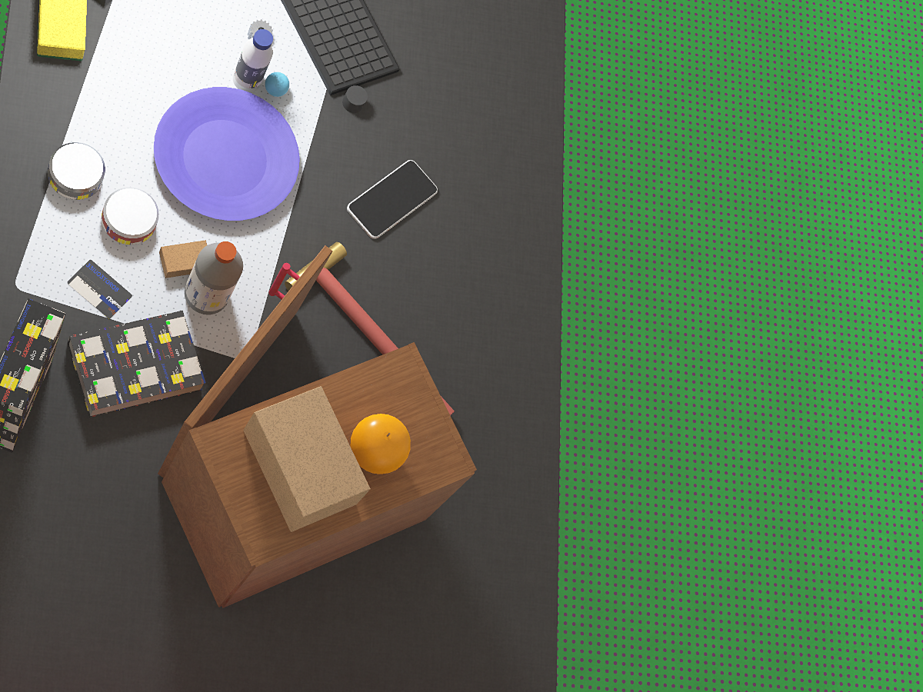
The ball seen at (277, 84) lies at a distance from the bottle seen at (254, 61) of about 0.3 feet.
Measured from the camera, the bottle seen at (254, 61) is 9.9 feet away.
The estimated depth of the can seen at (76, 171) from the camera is 9.6 feet.
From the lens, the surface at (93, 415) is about 9.4 feet away.
